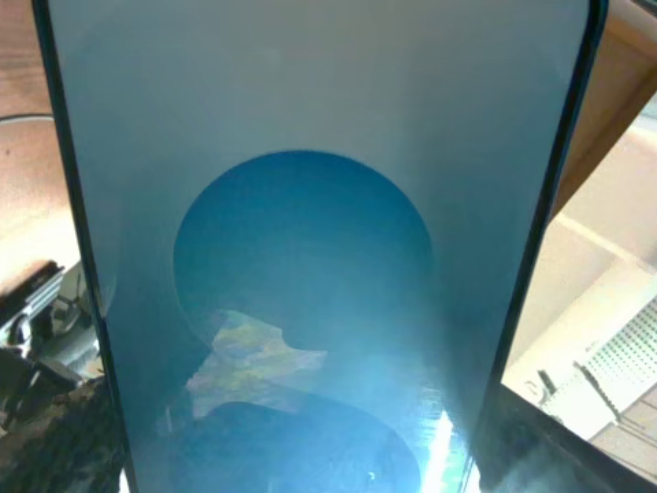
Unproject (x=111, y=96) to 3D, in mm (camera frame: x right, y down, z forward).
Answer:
(-33, -23, 66)

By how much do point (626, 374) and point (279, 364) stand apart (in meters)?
3.27

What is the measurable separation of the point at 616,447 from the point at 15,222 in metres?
3.25

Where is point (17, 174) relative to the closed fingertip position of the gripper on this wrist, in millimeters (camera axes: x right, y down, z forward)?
(-321, -109, 352)

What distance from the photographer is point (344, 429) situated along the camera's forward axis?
0.09 m

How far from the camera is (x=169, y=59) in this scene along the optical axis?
0.211ft

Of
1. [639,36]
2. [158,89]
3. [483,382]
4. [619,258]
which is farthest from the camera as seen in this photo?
[619,258]

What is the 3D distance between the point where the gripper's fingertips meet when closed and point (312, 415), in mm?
4

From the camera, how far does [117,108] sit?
0.07 meters

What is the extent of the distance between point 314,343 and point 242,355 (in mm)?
14

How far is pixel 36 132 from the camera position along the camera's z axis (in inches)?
17.41

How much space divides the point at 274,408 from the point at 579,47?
82mm

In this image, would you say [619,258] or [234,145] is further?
[619,258]

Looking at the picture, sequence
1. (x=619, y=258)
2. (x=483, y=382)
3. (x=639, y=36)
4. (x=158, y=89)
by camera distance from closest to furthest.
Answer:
1. (x=158, y=89)
2. (x=483, y=382)
3. (x=639, y=36)
4. (x=619, y=258)

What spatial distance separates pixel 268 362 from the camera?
86 mm

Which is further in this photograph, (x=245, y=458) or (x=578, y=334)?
(x=578, y=334)

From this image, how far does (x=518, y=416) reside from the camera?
8.0 cm

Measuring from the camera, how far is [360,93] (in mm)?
67

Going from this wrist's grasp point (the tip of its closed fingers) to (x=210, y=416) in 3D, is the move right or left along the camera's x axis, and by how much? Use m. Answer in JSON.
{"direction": "left", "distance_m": 0.019}

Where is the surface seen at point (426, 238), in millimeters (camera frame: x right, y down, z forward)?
(16, -1, 76)

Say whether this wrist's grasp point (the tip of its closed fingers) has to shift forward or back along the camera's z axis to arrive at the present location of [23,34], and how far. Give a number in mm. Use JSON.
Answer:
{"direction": "forward", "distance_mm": 261}

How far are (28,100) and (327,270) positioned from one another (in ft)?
1.49

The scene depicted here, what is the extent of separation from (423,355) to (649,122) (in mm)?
2669

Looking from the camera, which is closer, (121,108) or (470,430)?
(121,108)

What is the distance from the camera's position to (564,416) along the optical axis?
288.4cm

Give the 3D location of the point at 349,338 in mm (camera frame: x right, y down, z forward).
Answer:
(4, 17, 84)

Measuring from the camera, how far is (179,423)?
0.09 metres
